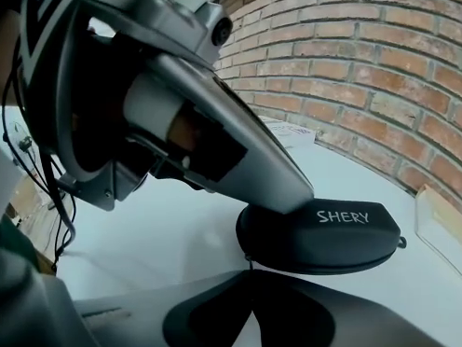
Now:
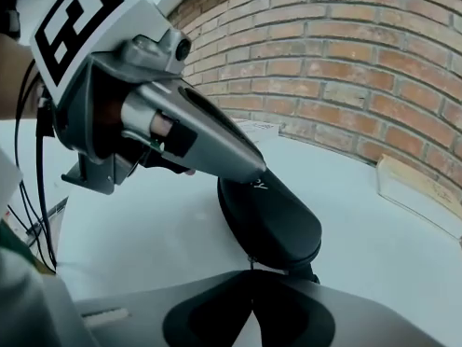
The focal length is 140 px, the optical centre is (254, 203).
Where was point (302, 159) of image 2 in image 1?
[338, 176]
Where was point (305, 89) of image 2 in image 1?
[351, 96]
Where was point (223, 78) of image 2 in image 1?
[261, 74]
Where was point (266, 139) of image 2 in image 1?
[301, 145]
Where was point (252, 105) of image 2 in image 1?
[290, 106]
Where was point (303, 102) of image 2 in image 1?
[346, 110]
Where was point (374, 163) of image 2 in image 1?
[414, 192]
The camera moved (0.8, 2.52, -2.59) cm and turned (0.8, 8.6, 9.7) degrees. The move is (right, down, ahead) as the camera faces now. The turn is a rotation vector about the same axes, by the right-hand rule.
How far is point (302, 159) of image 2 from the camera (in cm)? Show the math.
In image 1: (338, 176)
Lens distortion: too large to triangulate
Depth by eye ≈ 30.6 cm
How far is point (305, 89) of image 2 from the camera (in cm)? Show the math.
In image 1: (351, 96)
Lens distortion: too large to triangulate
Depth by eye ≈ 31.7 cm
